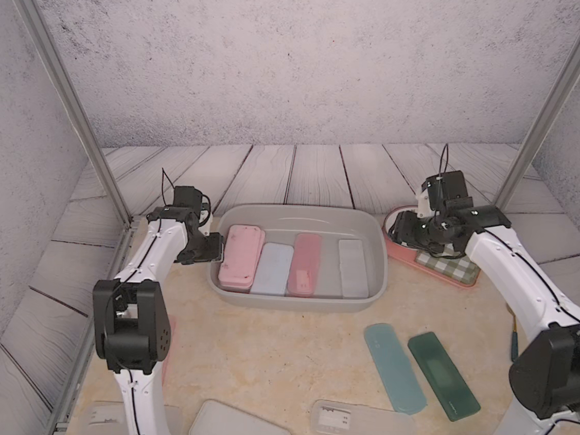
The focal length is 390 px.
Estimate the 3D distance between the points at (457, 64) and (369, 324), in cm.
66.0
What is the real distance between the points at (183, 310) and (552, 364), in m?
0.82
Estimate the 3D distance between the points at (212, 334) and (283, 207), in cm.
47.8
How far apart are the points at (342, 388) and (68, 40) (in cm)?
99.1
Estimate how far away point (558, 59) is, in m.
0.90
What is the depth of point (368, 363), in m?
0.93
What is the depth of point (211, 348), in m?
0.95
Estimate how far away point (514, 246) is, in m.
0.57
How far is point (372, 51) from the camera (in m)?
0.89
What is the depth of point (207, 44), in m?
0.88
